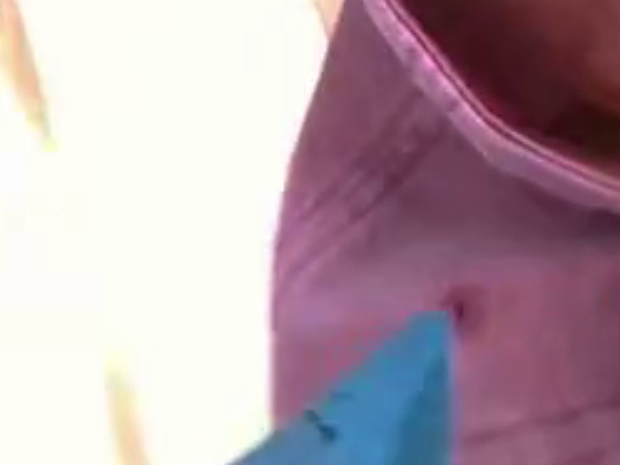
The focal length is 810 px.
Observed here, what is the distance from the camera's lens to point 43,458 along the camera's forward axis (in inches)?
9.57

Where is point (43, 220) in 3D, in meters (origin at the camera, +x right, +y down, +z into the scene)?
(-0.071, -0.004, 0.242)

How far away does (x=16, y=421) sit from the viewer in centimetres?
24.8

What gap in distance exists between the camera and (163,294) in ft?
0.726

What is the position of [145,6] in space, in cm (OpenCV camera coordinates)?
(-4.2, -6.0, 22.3)

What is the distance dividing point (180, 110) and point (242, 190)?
0.093ft

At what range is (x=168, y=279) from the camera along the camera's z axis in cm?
22.0

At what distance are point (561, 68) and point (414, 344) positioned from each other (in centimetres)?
6.2

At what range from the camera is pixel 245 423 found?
0.685ft

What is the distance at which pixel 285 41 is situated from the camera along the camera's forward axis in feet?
0.661

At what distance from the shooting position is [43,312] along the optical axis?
24.2cm

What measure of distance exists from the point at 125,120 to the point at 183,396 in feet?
0.243

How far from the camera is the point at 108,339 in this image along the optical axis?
0.756ft

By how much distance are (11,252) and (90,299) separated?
31 millimetres

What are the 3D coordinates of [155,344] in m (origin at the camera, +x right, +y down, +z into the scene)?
(-0.038, 0.029, 0.223)

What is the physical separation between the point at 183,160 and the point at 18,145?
0.057 meters

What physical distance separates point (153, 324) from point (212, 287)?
0.021m

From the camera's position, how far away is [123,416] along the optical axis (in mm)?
228
